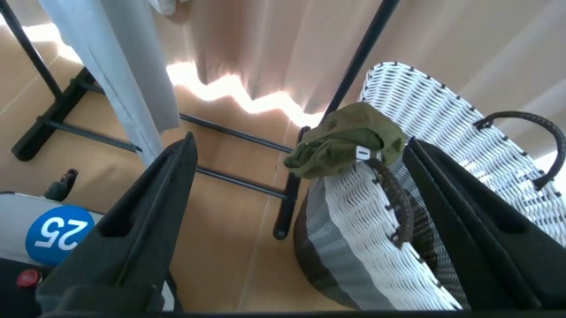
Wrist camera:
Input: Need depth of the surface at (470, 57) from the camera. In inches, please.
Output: 27.2 in.
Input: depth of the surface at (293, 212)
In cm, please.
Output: Roughly 78.1 cm.
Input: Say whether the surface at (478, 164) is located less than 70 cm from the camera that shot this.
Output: yes
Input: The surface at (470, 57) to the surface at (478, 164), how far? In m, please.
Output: Somewhere around 0.308 m.
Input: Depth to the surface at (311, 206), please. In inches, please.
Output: Approximately 24.1 in.
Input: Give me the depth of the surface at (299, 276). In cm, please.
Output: Roughly 73.6 cm.
